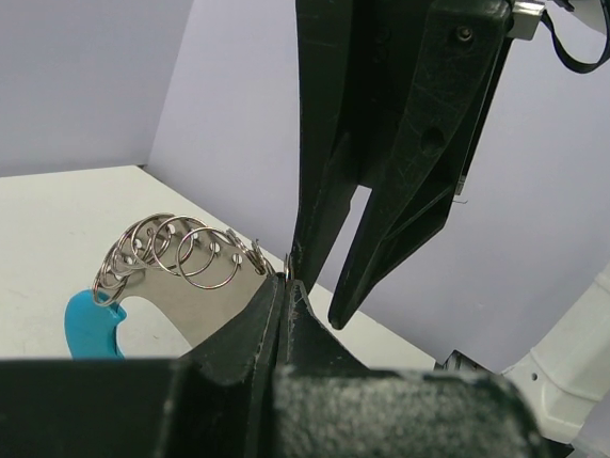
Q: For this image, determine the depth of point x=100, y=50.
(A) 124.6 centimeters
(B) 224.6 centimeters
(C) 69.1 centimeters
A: C
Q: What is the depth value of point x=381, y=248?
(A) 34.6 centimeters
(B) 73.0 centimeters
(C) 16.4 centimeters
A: C
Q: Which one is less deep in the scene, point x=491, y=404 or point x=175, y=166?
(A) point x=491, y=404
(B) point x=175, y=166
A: A
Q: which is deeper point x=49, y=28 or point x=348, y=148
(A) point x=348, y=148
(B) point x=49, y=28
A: B
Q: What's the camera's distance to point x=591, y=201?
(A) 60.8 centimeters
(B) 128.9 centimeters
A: A
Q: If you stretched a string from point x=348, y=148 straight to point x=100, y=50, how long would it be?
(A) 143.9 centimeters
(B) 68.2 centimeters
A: B
